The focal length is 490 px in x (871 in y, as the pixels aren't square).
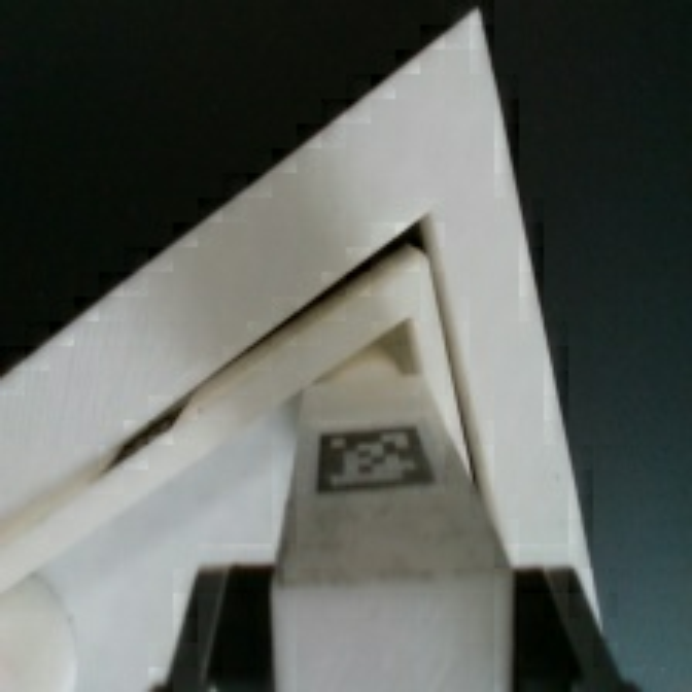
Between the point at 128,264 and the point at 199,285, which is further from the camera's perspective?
the point at 128,264

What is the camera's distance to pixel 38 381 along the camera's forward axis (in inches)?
4.70

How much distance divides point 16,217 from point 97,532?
0.056 metres

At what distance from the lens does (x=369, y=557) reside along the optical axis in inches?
2.48

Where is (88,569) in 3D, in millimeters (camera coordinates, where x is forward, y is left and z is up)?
(150, 80, -39)

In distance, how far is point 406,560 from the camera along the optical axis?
6.2 centimetres

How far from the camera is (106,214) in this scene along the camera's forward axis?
0.139m

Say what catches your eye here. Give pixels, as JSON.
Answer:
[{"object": "leg", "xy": [378, 495]}]

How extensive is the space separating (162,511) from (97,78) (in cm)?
7.2

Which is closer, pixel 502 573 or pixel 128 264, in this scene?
pixel 502 573

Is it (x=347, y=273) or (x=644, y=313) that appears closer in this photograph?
(x=347, y=273)

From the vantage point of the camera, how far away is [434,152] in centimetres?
11.4

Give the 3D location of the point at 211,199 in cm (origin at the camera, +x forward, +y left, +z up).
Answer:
(13.9, 4.0, 2.3)

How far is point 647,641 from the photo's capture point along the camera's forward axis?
16.0 centimetres

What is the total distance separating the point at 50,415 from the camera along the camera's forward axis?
0.395 feet

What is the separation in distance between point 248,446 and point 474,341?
69 millimetres

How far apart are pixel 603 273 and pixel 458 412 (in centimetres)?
5.6

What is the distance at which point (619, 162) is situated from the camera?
14.1 centimetres
